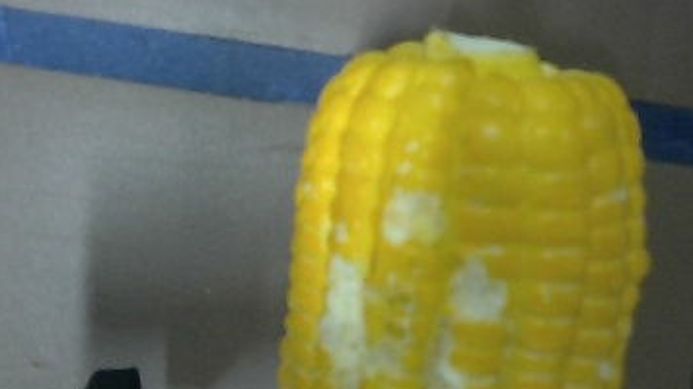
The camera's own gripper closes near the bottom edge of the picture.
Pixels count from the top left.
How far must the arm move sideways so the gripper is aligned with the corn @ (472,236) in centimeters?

0.4 to the right

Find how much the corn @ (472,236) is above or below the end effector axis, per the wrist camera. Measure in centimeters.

4.2 up

